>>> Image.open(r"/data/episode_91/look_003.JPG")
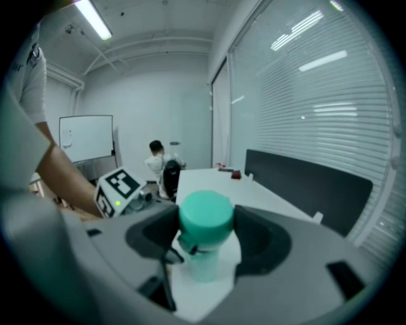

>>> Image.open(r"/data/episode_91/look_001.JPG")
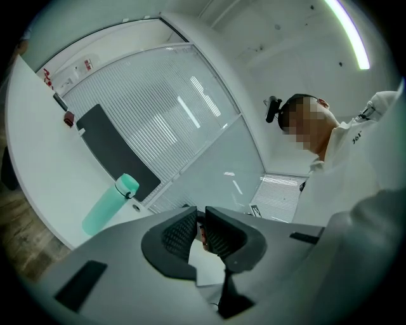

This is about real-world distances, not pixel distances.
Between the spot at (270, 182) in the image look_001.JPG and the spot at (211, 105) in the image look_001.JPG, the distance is 164 cm.
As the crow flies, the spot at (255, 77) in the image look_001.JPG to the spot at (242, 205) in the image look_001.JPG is 244 cm.
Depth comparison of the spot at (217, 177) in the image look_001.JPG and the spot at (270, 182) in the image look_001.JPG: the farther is the spot at (270, 182) in the image look_001.JPG.
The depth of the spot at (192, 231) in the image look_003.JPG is 7 cm.
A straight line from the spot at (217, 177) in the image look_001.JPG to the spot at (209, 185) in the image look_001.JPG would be 13 cm long.
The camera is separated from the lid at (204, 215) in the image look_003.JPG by 8 cm.
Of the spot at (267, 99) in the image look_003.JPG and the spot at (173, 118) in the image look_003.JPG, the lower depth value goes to the spot at (267, 99) in the image look_003.JPG.
